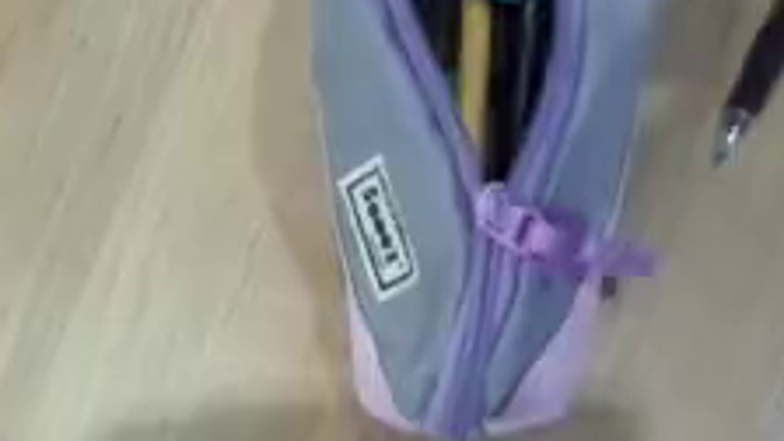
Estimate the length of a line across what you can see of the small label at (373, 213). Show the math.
Real span ~ 3.7 cm
Endpoints: (359, 171), (397, 287)
Span in pixels = sqrt((397 - 359)**2 + (287 - 171)**2) = 122 px
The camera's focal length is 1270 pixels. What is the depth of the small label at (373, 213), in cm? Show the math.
Distance from the camera = focal length * real span / span in pixels = 1270 * 3.7 / 122 = 38.5 cm
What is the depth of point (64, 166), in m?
0.444
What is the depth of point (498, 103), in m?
0.408
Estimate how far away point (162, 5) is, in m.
0.447
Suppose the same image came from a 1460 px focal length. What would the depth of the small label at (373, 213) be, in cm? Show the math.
Distance from the camera = focal length * real span / span in pixels = 1460 * 3.7 / 122 = 44.3 cm
